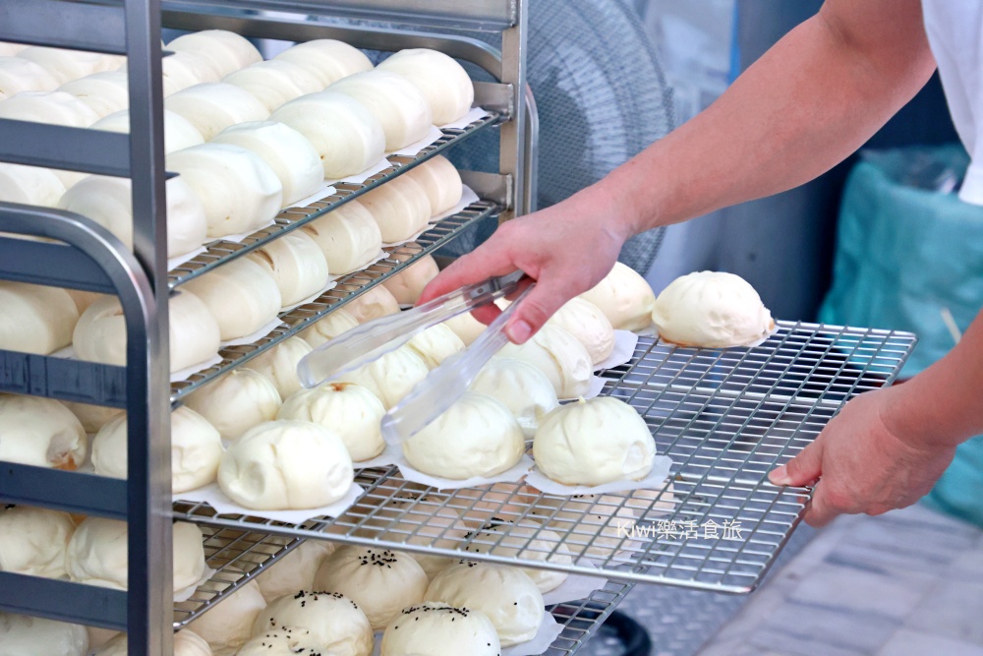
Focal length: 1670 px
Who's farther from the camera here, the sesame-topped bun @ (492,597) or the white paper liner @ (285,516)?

sesame-topped bun

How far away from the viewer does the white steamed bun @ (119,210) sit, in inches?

41.6

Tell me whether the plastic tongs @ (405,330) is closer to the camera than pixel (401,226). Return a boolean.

true

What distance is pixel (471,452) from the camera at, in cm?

118.1

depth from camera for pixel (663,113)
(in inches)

68.1

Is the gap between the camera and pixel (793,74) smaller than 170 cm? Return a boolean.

true

